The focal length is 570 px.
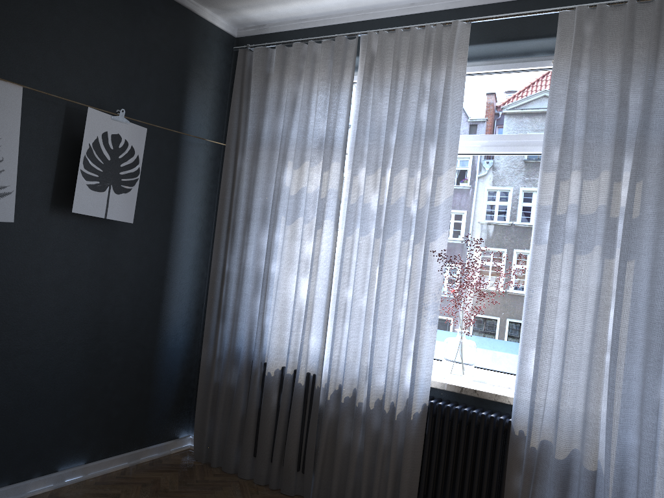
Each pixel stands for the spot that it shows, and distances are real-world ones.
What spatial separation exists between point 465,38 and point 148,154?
1986mm

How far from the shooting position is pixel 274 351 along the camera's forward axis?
3.55 metres

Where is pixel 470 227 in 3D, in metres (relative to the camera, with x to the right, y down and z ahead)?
(0.81, -0.18, 3.38)

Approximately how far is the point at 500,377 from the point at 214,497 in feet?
5.81

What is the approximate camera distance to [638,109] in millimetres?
2628

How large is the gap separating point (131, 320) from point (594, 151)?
9.08ft

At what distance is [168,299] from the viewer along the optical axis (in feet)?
12.5

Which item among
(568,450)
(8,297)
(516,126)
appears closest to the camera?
(568,450)

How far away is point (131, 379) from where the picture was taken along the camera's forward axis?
3.61 metres

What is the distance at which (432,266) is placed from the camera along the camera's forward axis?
10.0 ft

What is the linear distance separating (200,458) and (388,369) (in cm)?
154

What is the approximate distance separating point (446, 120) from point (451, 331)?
4.01ft

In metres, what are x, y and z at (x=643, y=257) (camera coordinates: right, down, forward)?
(1.40, 0.00, 2.58)

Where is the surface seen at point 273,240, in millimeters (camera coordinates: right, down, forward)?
(-369, -114, 3658)

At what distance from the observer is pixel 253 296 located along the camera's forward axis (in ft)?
12.1

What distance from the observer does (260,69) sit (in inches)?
148

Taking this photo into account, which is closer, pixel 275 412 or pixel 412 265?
pixel 412 265

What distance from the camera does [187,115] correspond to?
3.80m

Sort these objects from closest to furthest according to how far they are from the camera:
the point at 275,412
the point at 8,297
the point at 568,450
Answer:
the point at 568,450 → the point at 8,297 → the point at 275,412

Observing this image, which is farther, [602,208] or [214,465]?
[214,465]

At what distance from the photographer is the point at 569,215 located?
2.75 meters

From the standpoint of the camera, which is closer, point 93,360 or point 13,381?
point 13,381

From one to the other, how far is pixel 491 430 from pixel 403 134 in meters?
1.63
